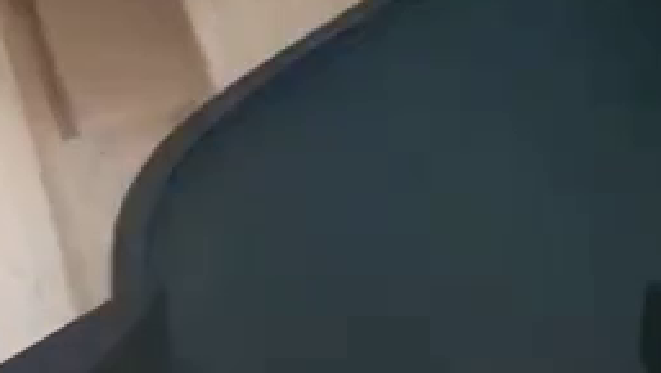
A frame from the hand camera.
deeper of the point at (32, 104) and the point at (600, 291) ... the point at (32, 104)
the point at (507, 237) distance to camera ... 6 inches
distance from camera to the point at (117, 201) ... 8 inches
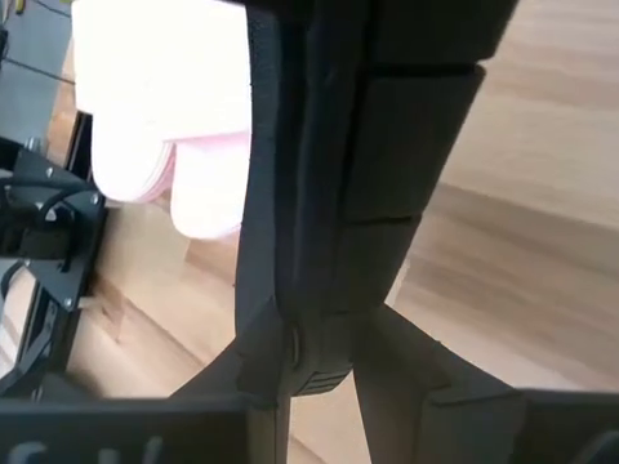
deeper of the point at (225, 40) and the point at (3, 184) ... the point at (3, 184)
the point at (409, 330) distance to camera ... 3 inches
distance from camera to the point at (560, 300) ... 8 inches
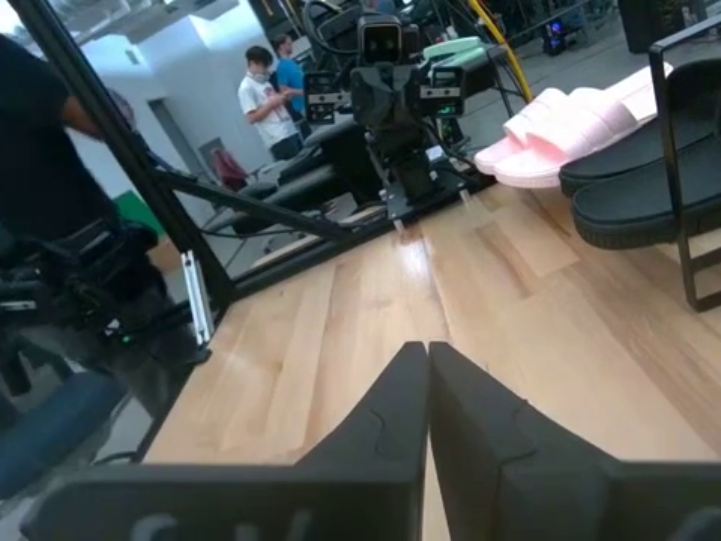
deeper of the point at (215, 451) and the point at (461, 227) ... the point at (461, 227)
the point at (377, 412) distance to camera ... 3 inches
distance from camera to the point at (455, 334) ... 17 inches
